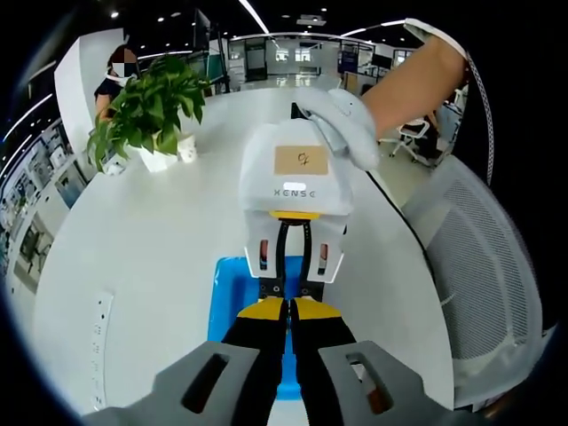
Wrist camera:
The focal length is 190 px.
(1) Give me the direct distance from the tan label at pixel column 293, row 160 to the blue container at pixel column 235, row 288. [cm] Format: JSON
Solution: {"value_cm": 21.3}
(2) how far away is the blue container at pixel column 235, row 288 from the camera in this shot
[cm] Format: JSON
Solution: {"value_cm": 23.9}
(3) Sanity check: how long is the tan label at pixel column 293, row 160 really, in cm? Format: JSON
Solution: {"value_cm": 2.6}
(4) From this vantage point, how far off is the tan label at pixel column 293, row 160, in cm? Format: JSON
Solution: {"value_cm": 8.9}
